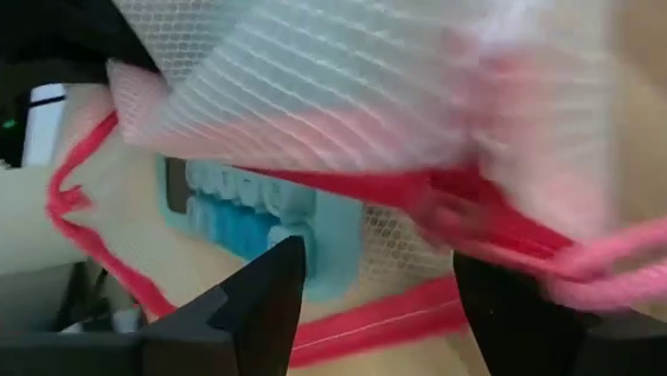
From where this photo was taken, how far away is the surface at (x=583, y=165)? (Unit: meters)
0.083

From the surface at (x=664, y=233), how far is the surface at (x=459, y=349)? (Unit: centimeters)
6.8

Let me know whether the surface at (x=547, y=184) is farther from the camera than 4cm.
Yes

